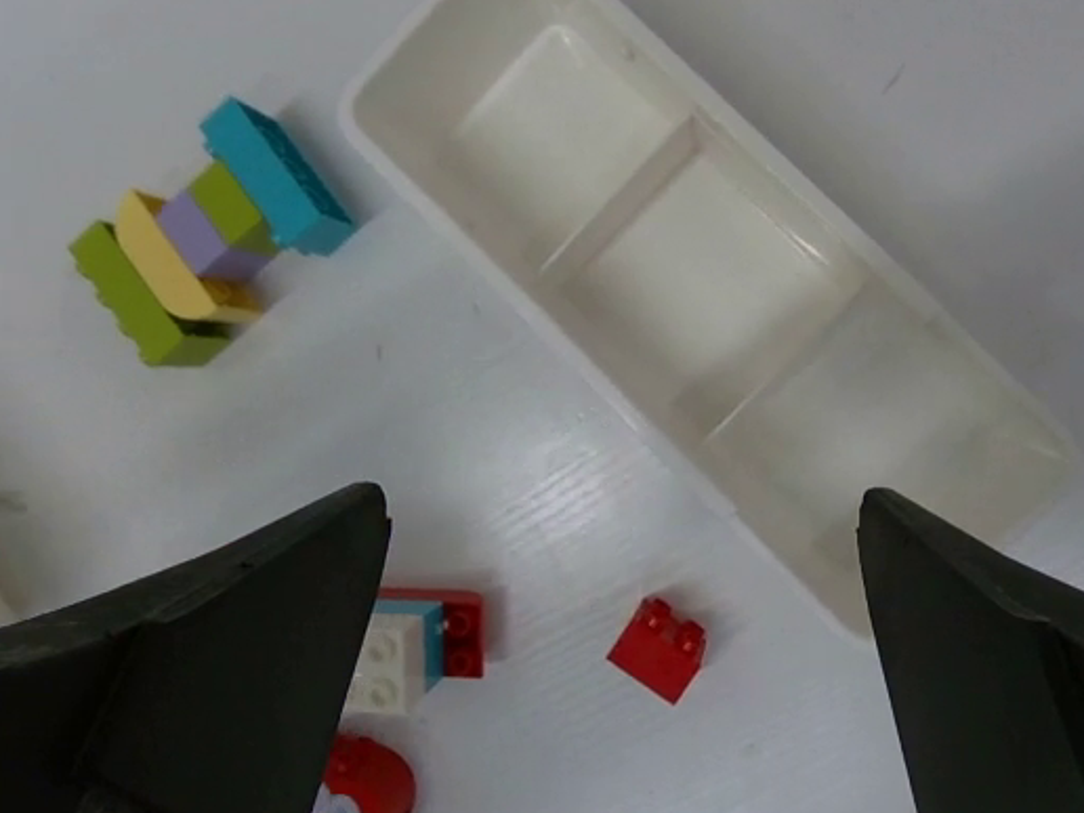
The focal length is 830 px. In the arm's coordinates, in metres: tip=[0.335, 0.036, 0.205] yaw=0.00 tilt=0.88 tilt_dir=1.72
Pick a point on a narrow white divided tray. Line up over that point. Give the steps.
Narrow white divided tray: pixel (522, 40)
Where the gripper would land: (713, 455)
Gap right in the image ~ -0.079 m
Gap up in the image ~ 0.165 m
Image right, in the arm's axes = (cos(yaw), sin(yaw)) = (cos(0.00), sin(0.00)) = (1.000, 0.000)
Image up, in the arm's axes = (-sin(yaw), cos(yaw)) = (0.000, 1.000)
Move = gap right * image right + gap up * image up = -0.079 * (1.000, 0.000) + 0.165 * (0.000, 1.000) = (-0.079, 0.165) m
Target = tip + move = (0.335, 0.036) + (-0.079, 0.165) = (0.256, 0.201) m
Length of the move = sqrt((-0.079)**2 + 0.165**2) = 0.183 m
Lined up to begin with (within 0.02 m)? 0.183 >= 0.02, so no
